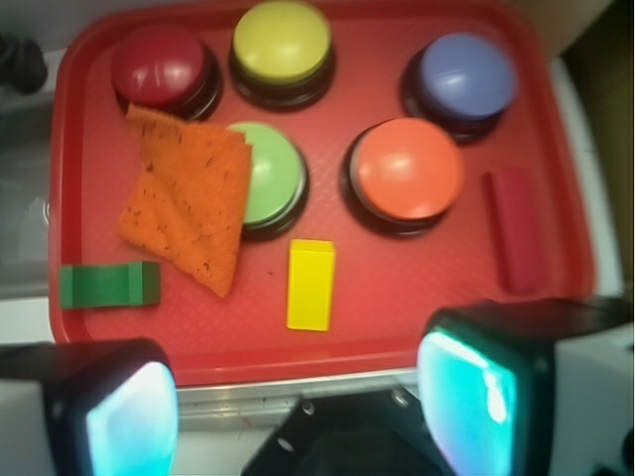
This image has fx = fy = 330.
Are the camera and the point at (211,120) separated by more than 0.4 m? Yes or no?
no

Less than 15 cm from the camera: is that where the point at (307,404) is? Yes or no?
no

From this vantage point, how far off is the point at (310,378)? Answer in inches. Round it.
Depth: 9 in.

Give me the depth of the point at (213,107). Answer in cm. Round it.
25 cm or so.

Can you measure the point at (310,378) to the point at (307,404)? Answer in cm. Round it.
roughly 2 cm

